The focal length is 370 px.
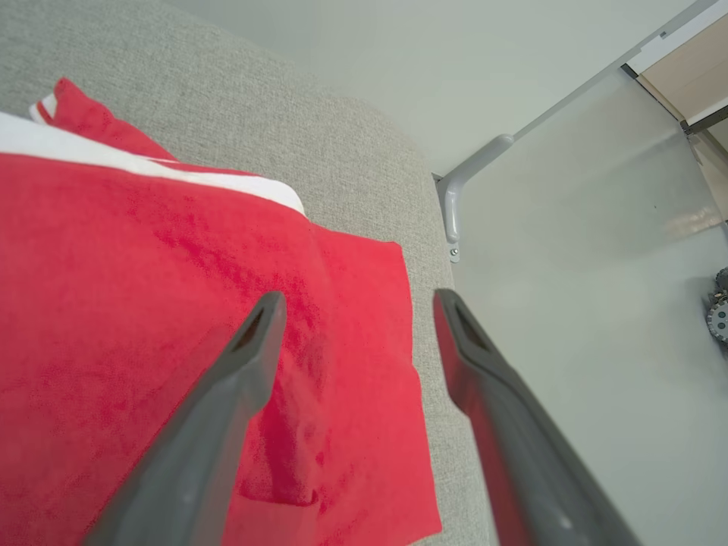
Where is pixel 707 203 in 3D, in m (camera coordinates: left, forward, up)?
(-2.493, 2.762, 0.505)

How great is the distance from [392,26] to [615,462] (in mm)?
1420

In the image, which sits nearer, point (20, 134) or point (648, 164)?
point (20, 134)

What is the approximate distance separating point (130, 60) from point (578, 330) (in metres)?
1.489

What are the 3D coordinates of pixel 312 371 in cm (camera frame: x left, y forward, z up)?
(2.2, 16.2, -4.3)

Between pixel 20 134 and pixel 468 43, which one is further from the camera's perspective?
pixel 468 43

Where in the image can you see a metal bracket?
(452,208)

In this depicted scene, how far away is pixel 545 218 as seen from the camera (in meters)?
1.419

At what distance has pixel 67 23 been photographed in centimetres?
17.6

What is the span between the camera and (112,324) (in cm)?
13.0

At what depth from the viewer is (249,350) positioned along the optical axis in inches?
3.42

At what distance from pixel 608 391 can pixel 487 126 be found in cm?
111.1

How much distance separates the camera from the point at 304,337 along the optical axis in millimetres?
162

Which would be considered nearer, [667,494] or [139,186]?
[139,186]

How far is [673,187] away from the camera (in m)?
2.447

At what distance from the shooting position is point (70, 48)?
17.2 centimetres

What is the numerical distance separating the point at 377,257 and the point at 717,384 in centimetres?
242.1

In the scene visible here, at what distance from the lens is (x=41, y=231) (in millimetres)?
123
